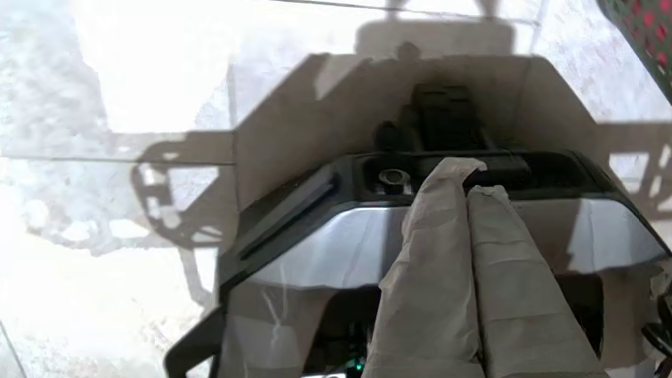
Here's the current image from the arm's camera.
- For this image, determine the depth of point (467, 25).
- 65.7cm.
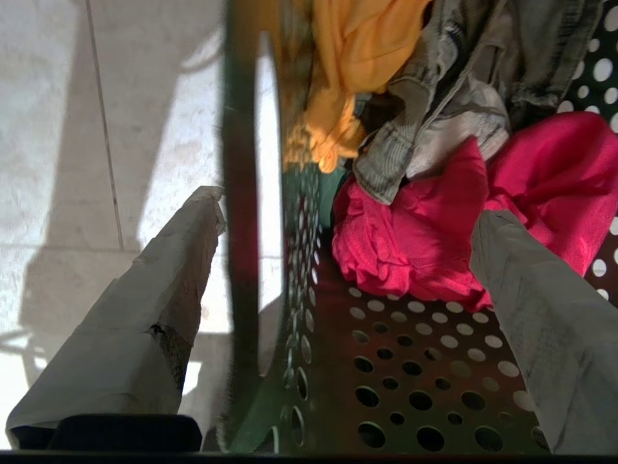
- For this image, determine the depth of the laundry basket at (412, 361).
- 31.7cm.
